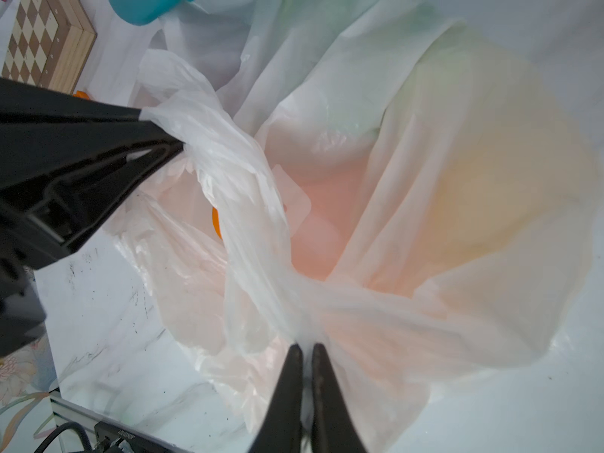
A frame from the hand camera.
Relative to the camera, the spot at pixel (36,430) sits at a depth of 58 cm.
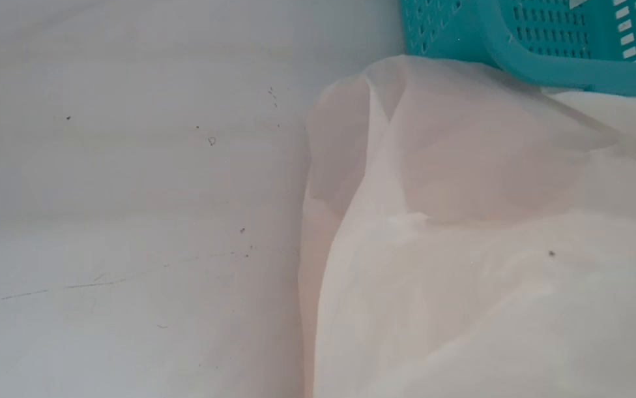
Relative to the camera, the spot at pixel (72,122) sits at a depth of 23 cm.
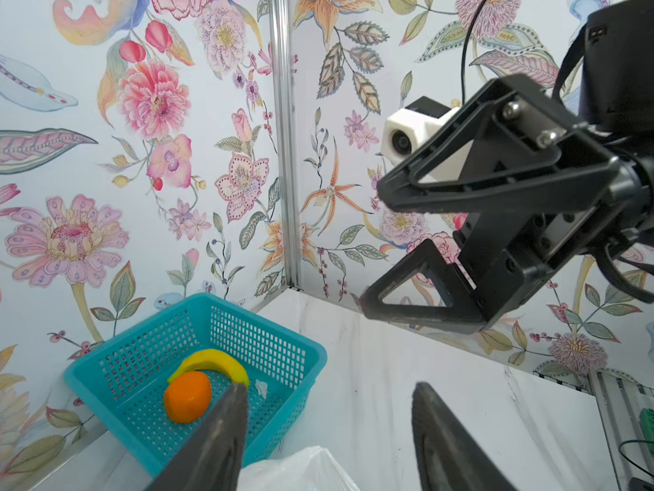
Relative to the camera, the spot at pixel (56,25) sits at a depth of 40 cm.
